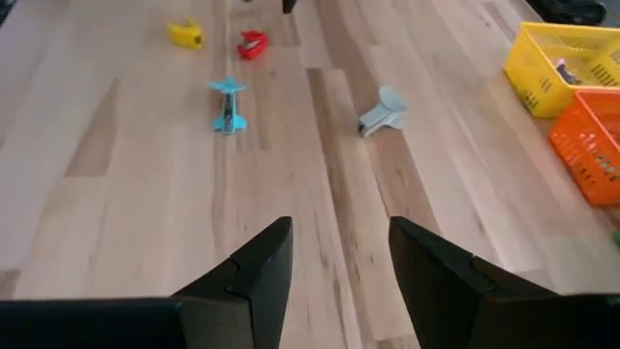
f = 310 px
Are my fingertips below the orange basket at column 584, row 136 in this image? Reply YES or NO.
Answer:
YES
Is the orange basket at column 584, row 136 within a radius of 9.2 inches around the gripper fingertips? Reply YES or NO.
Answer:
NO
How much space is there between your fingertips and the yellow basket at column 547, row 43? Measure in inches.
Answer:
17.4
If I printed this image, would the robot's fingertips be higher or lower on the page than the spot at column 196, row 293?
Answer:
higher
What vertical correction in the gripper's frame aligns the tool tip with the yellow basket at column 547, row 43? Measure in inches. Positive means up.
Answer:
2.9
